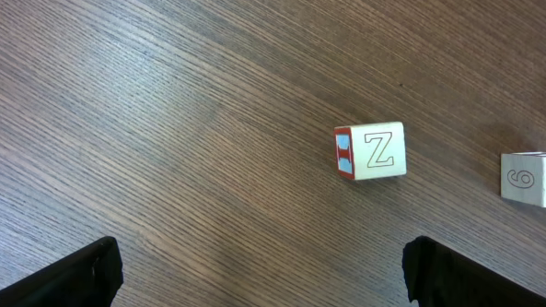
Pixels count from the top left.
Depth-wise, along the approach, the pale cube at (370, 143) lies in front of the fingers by 0.08 m.
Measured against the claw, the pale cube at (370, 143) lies right.
